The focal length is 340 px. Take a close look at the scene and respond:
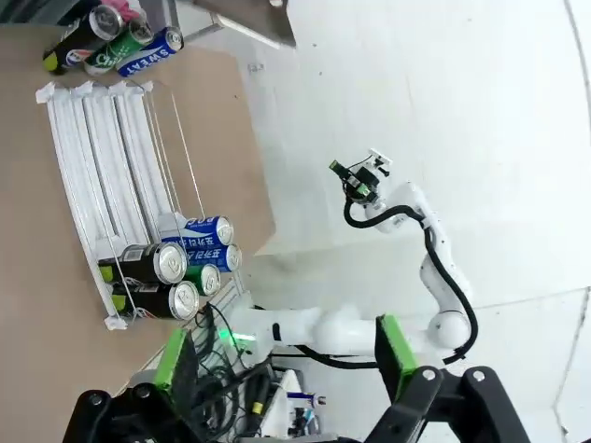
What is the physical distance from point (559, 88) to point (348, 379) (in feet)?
8.117

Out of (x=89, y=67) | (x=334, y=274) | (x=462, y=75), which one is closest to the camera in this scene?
(x=89, y=67)

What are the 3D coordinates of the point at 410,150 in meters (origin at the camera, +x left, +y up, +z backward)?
(-0.641, 0.397, -1.788)

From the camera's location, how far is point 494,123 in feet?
5.252

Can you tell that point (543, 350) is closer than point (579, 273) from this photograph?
No

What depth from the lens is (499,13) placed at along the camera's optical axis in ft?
4.577

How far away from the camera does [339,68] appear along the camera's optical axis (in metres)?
1.767

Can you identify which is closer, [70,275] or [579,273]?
[70,275]

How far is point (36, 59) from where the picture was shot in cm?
35.1

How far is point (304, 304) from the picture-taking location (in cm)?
226.4

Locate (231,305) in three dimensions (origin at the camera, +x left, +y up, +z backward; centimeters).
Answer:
(20.7, -26.9, -104.9)

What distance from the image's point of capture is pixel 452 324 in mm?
789

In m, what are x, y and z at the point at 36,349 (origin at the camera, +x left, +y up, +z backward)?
(0.337, -0.166, -0.325)

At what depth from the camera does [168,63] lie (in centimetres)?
65.9

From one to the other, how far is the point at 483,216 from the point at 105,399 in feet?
6.634

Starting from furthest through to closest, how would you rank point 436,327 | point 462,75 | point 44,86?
point 462,75, point 436,327, point 44,86

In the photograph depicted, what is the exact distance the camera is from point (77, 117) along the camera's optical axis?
0.428 metres

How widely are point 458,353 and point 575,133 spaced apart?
1.640m

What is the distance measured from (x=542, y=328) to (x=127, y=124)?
8.493 ft

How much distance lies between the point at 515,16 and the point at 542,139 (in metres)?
0.738

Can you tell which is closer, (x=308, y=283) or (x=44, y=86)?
(x=44, y=86)

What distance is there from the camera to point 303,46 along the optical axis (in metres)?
1.778

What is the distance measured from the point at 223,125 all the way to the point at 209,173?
0.163 m
